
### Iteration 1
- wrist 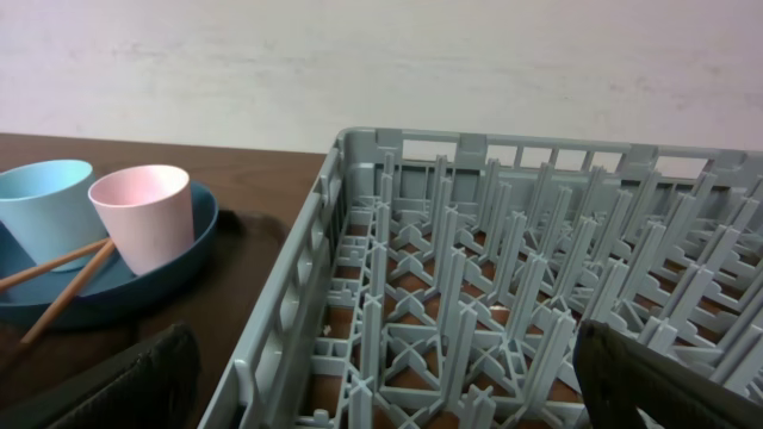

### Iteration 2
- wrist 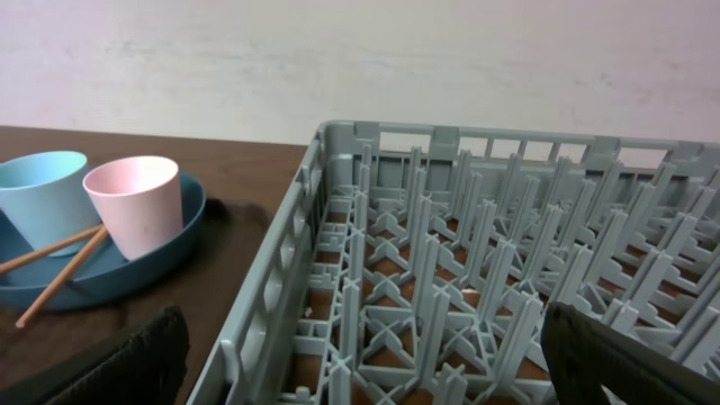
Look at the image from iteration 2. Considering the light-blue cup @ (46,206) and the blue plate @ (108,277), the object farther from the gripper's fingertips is the light-blue cup.
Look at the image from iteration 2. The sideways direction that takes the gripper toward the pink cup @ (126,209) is left.
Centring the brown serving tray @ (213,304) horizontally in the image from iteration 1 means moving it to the right.
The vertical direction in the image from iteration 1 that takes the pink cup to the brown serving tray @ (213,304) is down.
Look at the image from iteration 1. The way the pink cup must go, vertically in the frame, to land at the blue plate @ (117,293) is down.
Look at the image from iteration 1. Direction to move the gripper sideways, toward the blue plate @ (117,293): left.
